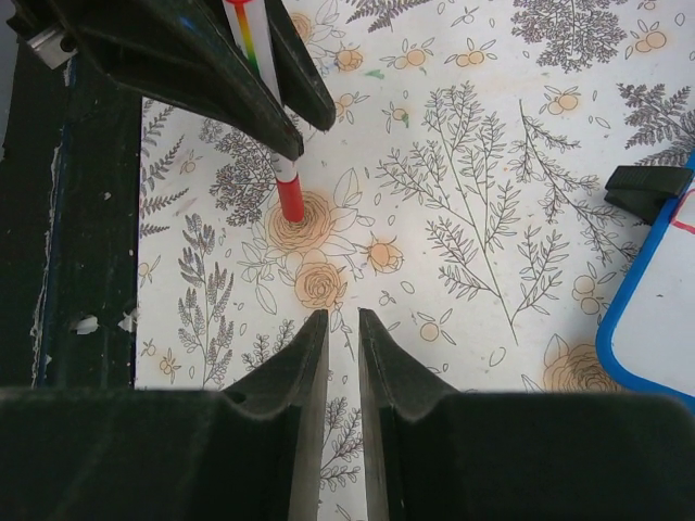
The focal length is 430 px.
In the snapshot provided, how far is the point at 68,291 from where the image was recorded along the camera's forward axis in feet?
0.897

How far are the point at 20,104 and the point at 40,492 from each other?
0.422m

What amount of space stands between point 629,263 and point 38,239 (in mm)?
359

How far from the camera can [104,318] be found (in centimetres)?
26.2

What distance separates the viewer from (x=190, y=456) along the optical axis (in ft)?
0.106

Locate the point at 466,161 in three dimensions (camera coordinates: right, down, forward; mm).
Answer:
(66, -58, 237)

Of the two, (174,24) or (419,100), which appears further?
(419,100)

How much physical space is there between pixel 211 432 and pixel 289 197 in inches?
7.25

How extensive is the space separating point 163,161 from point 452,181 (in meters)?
0.191

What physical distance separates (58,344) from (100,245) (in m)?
0.067

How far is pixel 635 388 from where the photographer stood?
0.152 metres

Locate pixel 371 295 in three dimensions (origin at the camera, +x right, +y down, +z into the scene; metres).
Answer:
(0.013, 0.016, 0.225)

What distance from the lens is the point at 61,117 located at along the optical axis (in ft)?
1.068

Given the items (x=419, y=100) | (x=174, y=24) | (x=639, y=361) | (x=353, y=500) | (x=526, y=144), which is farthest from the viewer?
(x=419, y=100)

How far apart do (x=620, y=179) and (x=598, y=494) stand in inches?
7.83

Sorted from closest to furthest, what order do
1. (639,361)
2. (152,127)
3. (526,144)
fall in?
1. (639,361)
2. (526,144)
3. (152,127)

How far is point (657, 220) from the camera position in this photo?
0.595 ft

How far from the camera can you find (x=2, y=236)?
0.299 meters

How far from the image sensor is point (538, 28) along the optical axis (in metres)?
0.253

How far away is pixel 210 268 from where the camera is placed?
0.253m

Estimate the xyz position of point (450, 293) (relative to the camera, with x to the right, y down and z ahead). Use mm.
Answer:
(52, 14, 216)

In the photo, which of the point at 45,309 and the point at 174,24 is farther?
the point at 45,309
